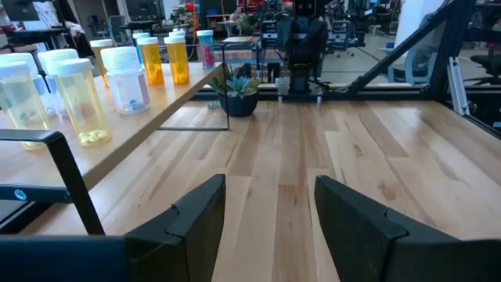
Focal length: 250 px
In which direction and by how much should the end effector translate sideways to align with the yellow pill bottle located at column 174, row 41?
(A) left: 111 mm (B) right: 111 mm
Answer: A
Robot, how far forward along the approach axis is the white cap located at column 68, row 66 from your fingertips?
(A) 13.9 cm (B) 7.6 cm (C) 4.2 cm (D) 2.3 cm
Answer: B
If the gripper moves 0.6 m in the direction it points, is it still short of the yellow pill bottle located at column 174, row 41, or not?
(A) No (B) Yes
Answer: A
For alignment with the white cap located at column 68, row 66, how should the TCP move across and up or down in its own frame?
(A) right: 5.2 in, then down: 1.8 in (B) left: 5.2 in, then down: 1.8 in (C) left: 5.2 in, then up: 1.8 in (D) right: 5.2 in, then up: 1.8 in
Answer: C
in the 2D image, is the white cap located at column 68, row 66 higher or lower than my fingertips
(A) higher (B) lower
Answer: A
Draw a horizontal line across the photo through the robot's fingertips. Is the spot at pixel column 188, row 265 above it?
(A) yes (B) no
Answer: B
